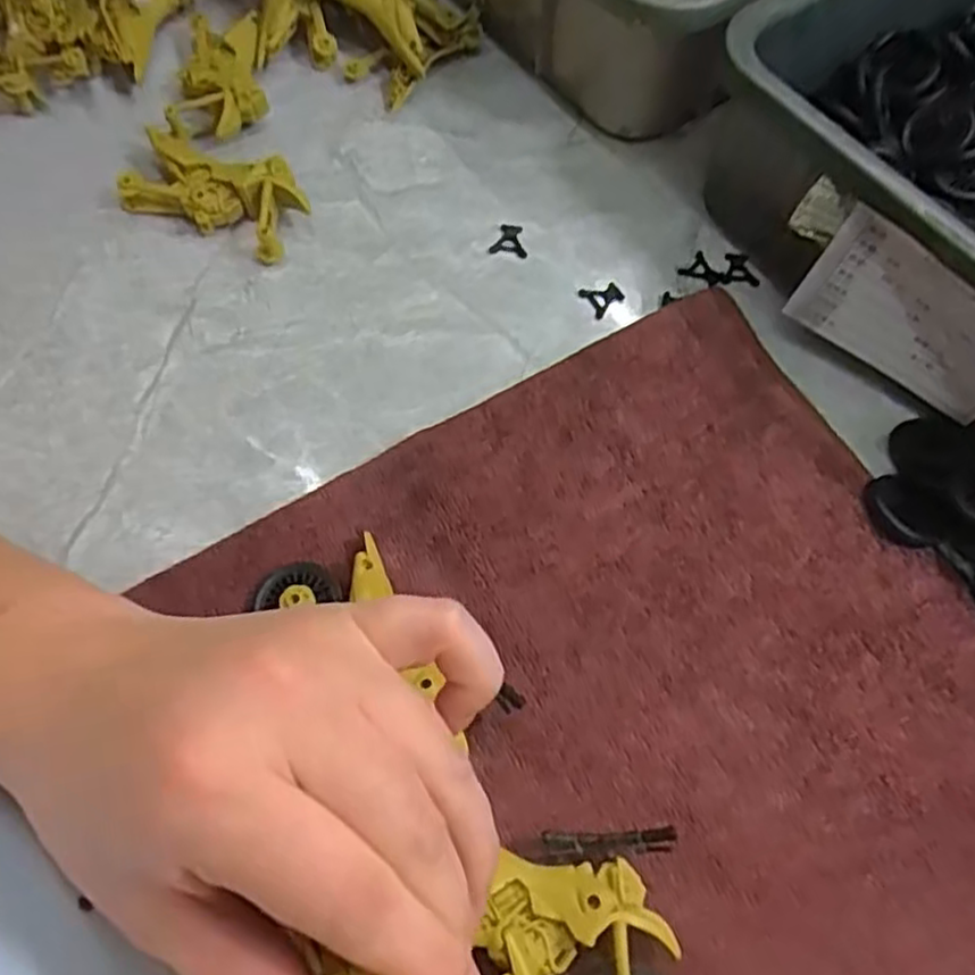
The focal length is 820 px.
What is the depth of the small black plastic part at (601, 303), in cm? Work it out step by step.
Endpoints: (594, 317), (624, 294)
True span ~ 2.0 cm
Span in the image = sqrt((624 - 594)**2 + (317 - 294)**2) = 38 px
Distance = focal length * true span / span in the image = 820 * 2.0 / 38 = 43.2 cm
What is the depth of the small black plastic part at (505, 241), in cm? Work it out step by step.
Endpoints: (487, 253), (527, 253)
True span ~ 2.2 cm
Span in the image = 527 - 487 = 40 px
Distance = focal length * true span / span in the image = 820 * 2.2 / 40 = 45.1 cm
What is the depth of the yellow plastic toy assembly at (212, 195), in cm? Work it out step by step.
Endpoints: (116, 185), (283, 250)
True span ~ 9.7 cm
Span in the image = sqrt((283 - 116)**2 + (250 - 185)**2) = 179 px
Distance = focal length * true span / span in the image = 820 * 9.7 / 179 = 44.4 cm
